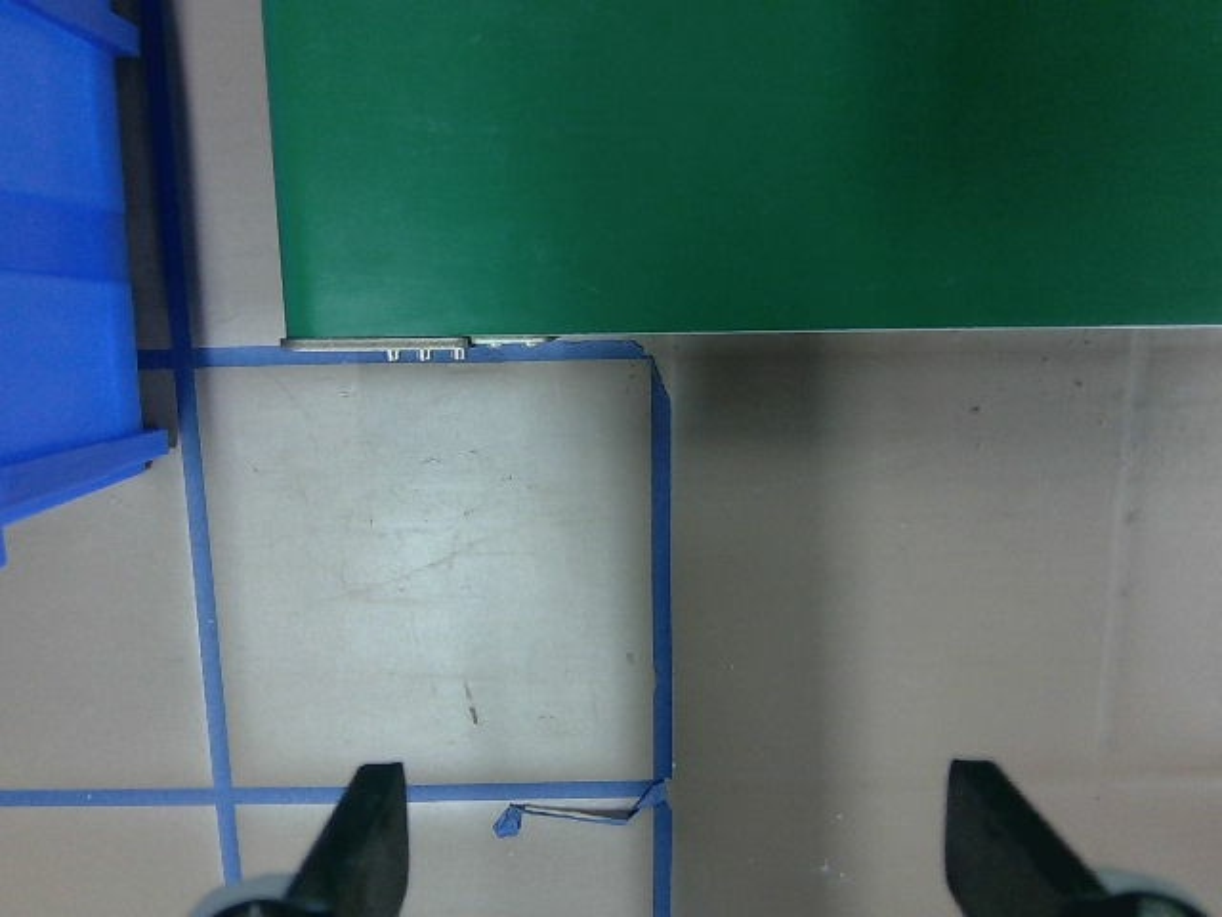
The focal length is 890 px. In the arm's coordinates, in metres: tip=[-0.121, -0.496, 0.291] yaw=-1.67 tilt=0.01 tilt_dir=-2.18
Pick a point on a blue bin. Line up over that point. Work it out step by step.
Blue bin: at (73, 438)
Spot straight below the gripper: (636, 502)
Error right in the image ≈ -0.248 m
Error up in the image ≈ 0.047 m
Image right, in the arm's axes = (cos(yaw), sin(yaw)) = (cos(-1.67), sin(-1.67)) = (-0.099, -0.995)
Image up, in the arm's axes = (-sin(yaw), cos(yaw)) = (0.995, -0.099)
Move = error right × image right + error up × image up = -0.248 × (-0.099, -0.995) + 0.047 × (0.995, -0.099) = (0.071, 0.242) m
Target = tip + move = (-0.121, -0.496) + (0.071, 0.242) = (-0.050, -0.254) m
Distance to move = √(0.071² + 0.242²) = 0.252 m
Lined up already (within 0.02 m)? 0.252 ≥ 0.02, so no
